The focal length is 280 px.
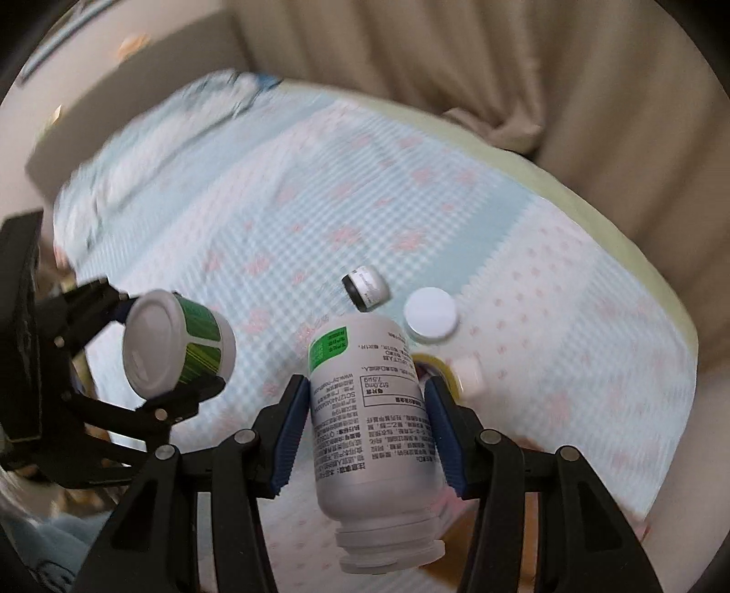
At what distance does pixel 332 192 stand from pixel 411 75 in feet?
1.529

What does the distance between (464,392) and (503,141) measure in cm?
54.8

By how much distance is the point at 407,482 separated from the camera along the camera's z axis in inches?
3.06

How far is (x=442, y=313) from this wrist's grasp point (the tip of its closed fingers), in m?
0.250

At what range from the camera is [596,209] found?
478 millimetres

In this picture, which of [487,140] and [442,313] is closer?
[442,313]

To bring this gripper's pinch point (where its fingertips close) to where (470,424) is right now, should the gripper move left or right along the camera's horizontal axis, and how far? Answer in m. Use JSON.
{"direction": "right", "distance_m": 0.033}

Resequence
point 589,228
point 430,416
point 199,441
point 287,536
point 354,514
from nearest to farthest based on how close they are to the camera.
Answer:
point 354,514
point 430,416
point 287,536
point 199,441
point 589,228

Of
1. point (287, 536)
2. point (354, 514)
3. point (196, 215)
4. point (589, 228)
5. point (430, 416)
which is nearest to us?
point (354, 514)

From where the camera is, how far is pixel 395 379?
10.3 centimetres

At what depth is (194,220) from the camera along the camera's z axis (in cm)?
52.7

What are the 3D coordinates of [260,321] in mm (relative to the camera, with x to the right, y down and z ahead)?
(-164, 19, 416)

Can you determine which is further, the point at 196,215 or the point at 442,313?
the point at 196,215

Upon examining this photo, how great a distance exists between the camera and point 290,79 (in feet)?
2.643

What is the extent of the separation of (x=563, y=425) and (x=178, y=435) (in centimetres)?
58.6

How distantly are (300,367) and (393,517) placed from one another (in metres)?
0.326

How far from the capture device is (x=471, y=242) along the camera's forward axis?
434 mm

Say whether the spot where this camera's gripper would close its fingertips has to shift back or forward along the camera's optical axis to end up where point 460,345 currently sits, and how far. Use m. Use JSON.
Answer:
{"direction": "forward", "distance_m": 0.243}

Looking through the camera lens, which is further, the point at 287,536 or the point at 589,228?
the point at 589,228

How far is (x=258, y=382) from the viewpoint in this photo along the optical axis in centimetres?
37.6

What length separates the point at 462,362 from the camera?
1.190 ft

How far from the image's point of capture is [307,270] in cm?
44.4

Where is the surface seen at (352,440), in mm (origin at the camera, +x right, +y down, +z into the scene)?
(-4, 44, 88)

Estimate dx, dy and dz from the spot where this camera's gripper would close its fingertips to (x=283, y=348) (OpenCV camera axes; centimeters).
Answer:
(-12.1, 2.0, 26.7)

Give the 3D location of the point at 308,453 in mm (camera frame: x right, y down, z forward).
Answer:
(-75, 190, 331)

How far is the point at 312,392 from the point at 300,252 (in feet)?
1.253

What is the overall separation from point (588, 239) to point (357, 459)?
0.573 meters
